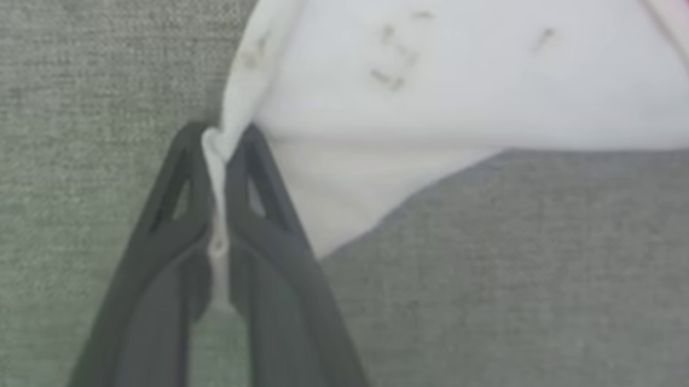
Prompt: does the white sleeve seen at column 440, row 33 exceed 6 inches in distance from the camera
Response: No

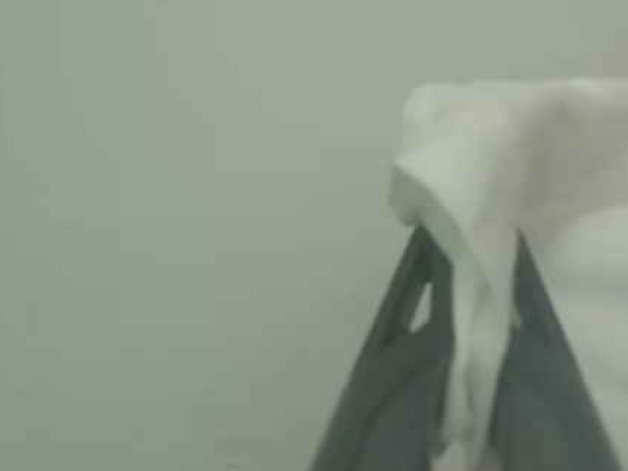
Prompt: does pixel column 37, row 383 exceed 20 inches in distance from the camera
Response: No

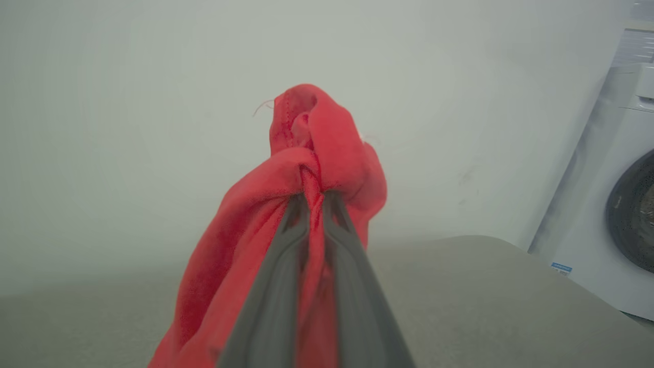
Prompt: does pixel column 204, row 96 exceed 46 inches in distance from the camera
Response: No

